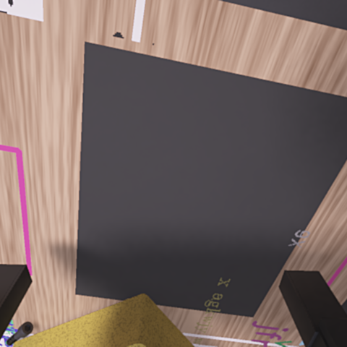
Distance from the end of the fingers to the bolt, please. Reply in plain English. Around 109 millimetres to the bolt.
